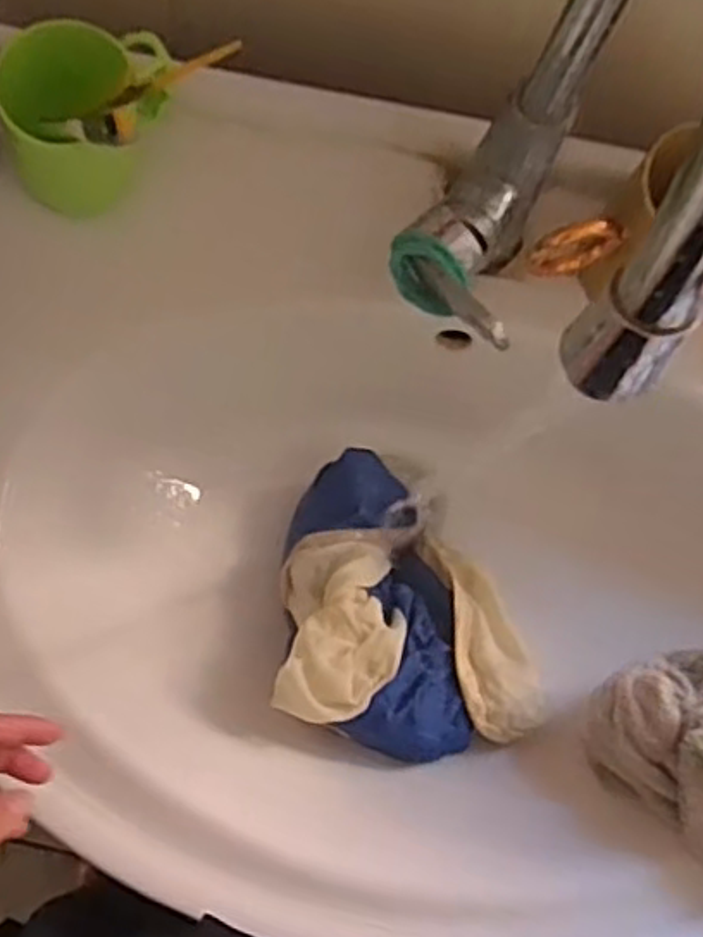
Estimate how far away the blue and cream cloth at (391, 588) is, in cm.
65.1
